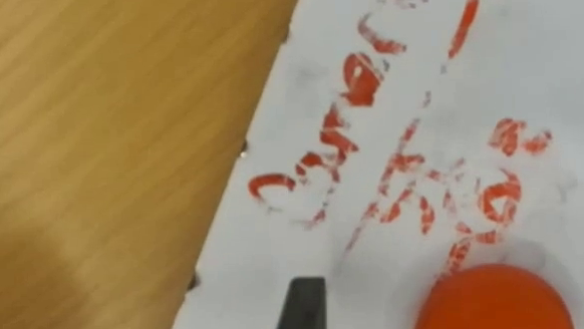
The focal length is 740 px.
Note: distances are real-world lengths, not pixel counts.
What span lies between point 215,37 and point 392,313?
0.08 m

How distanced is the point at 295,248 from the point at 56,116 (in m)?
0.06

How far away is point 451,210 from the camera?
17.1 centimetres

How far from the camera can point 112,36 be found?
17.2cm

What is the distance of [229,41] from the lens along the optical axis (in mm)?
169

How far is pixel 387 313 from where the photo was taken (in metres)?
0.18

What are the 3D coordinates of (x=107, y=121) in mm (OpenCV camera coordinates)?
(-42, -10, 177)

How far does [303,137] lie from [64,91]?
5.5 centimetres

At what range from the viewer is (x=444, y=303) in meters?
0.17

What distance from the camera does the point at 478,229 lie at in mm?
172

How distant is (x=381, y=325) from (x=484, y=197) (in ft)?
0.13

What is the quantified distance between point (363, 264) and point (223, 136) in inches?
1.77

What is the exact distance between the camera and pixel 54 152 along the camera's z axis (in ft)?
0.59

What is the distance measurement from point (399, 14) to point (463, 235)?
5.4cm

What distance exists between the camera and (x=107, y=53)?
17.3 cm

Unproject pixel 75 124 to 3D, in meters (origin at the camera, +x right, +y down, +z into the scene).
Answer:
(-0.049, -0.009, 0.177)

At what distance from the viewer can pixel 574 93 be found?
0.534ft

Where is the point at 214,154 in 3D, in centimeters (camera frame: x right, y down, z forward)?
(-1.8, -0.2, 17.6)
